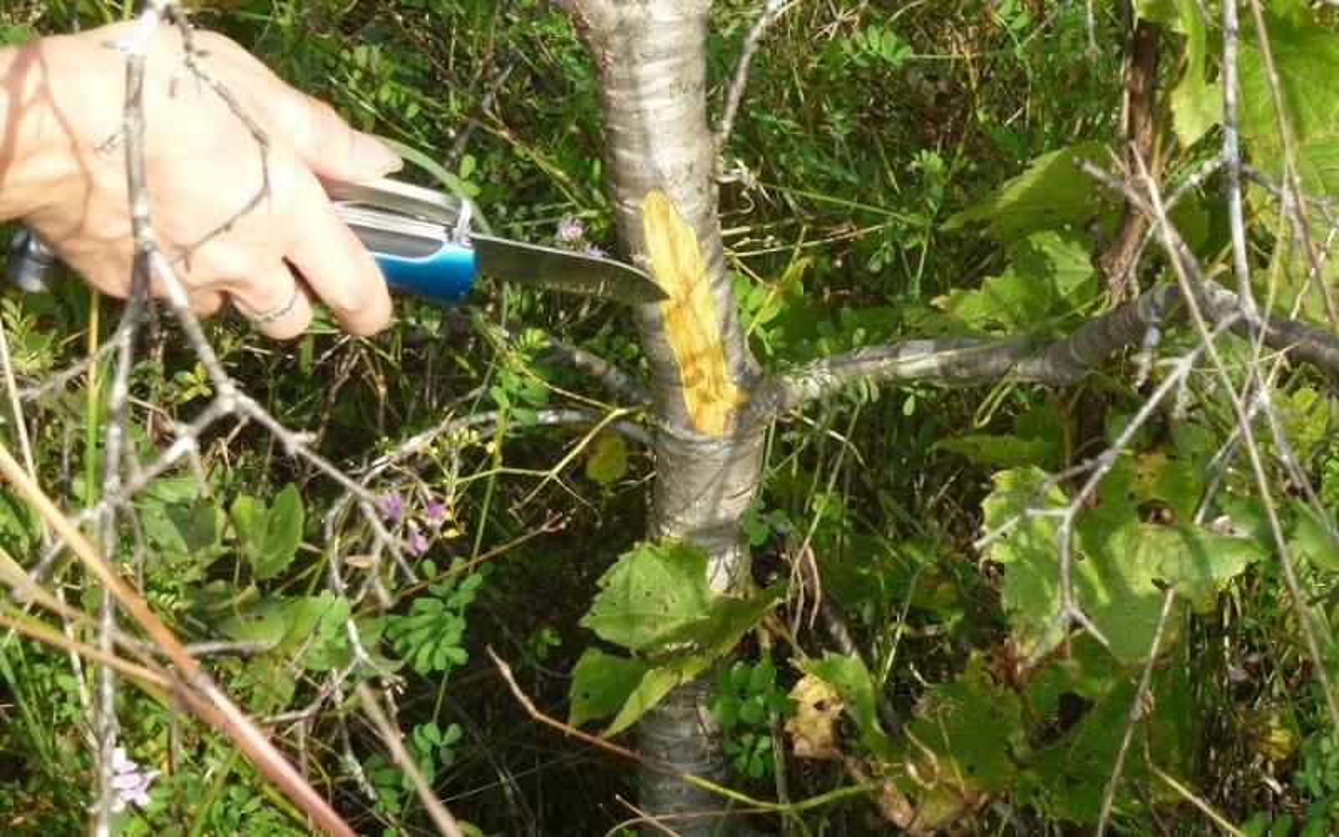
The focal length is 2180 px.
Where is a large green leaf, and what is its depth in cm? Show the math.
Location: (1103, 561)
Edges: (990, 548), (1237, 575)
Apparent size = √((1237 − 990)² + (575 − 548)²) = 248 px
True size ≈ 9.4 cm
Depth = focal length × true size / apparent size = 2180 × 9.4 / 248 = 82.6 cm
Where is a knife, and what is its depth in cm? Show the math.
Location: (462, 253)
Edges: (335, 210), (666, 297)
Apparent size = √((666 − 335)² + (297 − 210)²) = 342 px
True size ≈ 12.6 cm
Depth = focal length × true size / apparent size = 2180 × 12.6 / 342 = 80.3 cm
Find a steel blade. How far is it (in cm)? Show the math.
Location: (563, 270)
Edges: (471, 245), (668, 295)
Apparent size = √((668 − 471)² + (295 − 245)²) = 203 px
True size ≈ 7.8 cm
Depth = focal length × true size / apparent size = 2180 × 7.8 / 203 = 83.8 cm
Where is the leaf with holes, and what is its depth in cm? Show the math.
Location: (1040, 196)
Edges: (946, 230), (1107, 158)
Apparent size = √((1107 − 946)² + (230 − 158)²) = 176 px
True size ≈ 7.2 cm
Depth = focal length × true size / apparent size = 2180 × 7.2 / 176 = 89.2 cm
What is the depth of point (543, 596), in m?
1.045
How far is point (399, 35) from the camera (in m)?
1.058
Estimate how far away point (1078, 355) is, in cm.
81.6
